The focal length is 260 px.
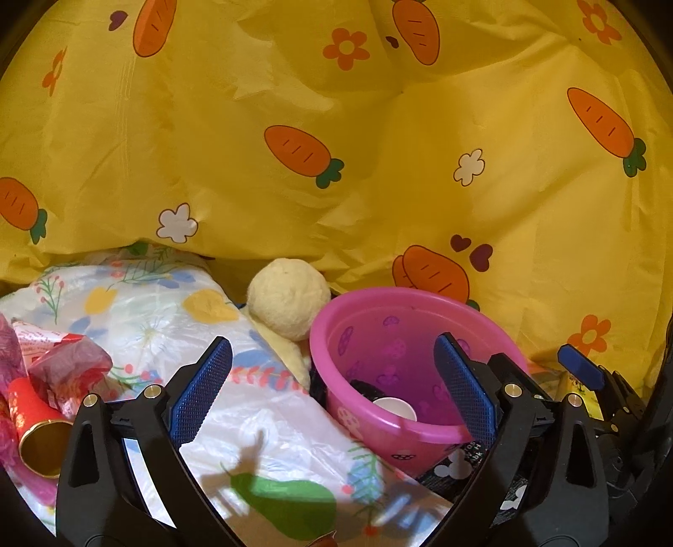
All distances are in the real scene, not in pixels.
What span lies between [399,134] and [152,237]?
18.42 inches

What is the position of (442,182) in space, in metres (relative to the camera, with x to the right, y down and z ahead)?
(0.187, -0.146, 0.393)

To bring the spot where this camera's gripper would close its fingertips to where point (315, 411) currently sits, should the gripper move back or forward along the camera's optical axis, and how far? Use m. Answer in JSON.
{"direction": "forward", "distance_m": 0.085}

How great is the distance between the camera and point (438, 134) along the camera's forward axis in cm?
38.6

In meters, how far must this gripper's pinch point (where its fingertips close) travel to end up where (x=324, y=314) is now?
0.134

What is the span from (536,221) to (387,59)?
1.244ft

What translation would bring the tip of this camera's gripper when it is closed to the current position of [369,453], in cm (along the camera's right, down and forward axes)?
(3.2, 12.8, 5.1)

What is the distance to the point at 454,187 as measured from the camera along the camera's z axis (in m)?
0.374

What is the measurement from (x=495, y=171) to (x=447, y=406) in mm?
361

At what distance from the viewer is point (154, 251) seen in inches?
14.29

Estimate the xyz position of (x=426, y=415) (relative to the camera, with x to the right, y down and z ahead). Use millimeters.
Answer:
(151, 236, 345)

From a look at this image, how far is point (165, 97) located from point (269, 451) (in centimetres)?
40.3

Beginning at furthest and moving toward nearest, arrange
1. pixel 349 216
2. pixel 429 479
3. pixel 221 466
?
pixel 349 216 > pixel 429 479 > pixel 221 466

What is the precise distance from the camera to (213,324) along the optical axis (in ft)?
0.947

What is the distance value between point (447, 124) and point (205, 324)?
19.27 inches

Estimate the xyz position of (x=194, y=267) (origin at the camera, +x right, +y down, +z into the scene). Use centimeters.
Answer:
(-23.3, -0.2, 38.6)

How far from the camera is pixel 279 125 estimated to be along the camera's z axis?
384 mm

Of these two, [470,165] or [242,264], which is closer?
[470,165]

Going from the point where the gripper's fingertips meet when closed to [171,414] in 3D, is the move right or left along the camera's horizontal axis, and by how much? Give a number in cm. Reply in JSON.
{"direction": "left", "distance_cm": 5.3}

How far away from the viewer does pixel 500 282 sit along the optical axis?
0.364 metres

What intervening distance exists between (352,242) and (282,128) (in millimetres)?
276

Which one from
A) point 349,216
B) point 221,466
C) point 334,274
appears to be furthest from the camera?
point 334,274

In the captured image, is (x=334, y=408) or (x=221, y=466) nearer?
(x=221, y=466)

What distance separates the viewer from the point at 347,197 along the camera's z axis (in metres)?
0.507

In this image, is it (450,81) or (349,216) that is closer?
(450,81)

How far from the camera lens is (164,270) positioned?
344 millimetres

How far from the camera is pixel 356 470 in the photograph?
0.542ft
